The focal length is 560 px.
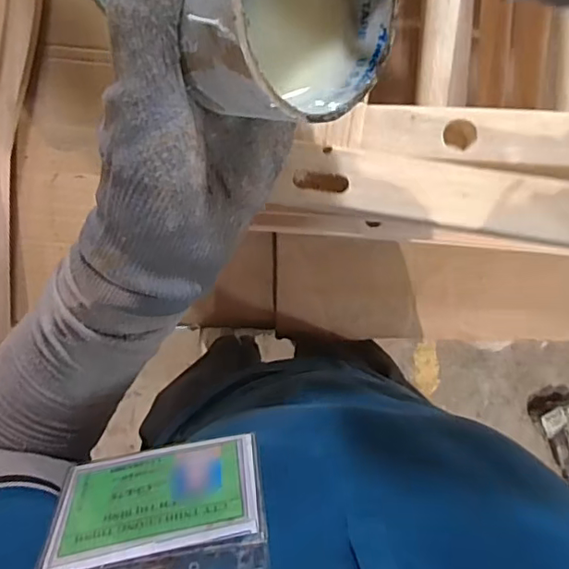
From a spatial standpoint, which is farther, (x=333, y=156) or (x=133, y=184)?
(x=333, y=156)

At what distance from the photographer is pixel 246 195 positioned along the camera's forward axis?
226 millimetres

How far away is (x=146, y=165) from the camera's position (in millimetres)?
187

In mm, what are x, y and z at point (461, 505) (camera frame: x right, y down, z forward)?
(80, 101, 269)

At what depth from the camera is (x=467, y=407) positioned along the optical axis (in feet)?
4.906

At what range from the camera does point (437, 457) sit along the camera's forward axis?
0.287 m

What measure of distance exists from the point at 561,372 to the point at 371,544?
1428mm

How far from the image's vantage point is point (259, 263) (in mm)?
672

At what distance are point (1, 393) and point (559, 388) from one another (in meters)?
1.511

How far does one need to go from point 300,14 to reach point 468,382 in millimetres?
1405

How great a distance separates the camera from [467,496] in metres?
0.272

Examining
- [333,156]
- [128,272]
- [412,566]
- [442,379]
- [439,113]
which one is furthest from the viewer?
[442,379]

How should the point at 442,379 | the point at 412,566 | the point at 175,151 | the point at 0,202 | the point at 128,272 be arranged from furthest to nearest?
the point at 442,379 → the point at 0,202 → the point at 412,566 → the point at 128,272 → the point at 175,151

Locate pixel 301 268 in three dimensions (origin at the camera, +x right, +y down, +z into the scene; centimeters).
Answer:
(2.0, -2.1, 67.6)

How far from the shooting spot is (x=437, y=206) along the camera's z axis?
28.5 cm

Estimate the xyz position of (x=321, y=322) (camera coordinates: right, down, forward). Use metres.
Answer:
(0.044, 0.045, 0.686)

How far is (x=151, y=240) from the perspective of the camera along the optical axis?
205mm

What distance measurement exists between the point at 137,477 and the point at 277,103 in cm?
19.9

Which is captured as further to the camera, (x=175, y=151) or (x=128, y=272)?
(x=128, y=272)

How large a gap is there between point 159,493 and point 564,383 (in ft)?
4.853

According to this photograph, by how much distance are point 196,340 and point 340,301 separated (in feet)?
2.418

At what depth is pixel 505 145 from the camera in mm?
314

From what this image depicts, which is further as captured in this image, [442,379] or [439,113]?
[442,379]
